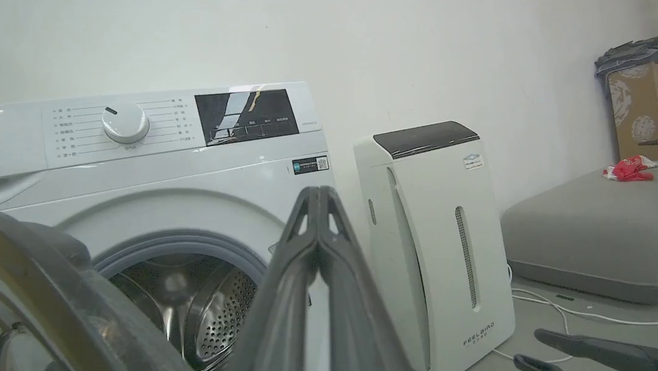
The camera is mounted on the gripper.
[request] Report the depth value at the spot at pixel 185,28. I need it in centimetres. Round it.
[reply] Around 80 cm.
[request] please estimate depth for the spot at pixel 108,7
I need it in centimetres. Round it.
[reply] Looks like 71 cm.
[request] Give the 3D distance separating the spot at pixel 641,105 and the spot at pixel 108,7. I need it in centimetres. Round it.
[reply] Close to 240 cm.
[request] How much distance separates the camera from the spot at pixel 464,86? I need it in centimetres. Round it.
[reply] 123 cm from the camera.
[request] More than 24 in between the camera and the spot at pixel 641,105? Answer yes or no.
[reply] Yes
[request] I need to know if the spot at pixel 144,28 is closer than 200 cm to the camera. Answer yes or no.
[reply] Yes
